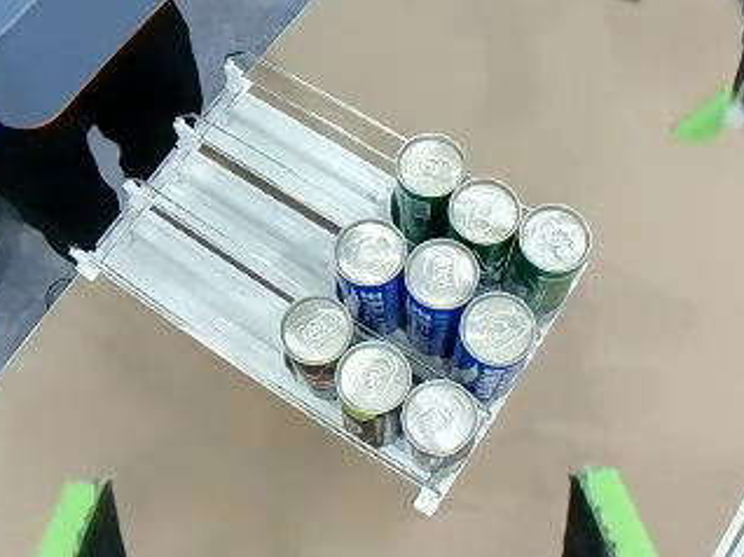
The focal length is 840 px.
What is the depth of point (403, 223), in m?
0.642
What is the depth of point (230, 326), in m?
0.712
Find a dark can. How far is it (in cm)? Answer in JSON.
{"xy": [443, 267], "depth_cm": 57.3}
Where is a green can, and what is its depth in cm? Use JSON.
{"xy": [553, 251], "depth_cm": 57.4}
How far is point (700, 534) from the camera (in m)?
0.620
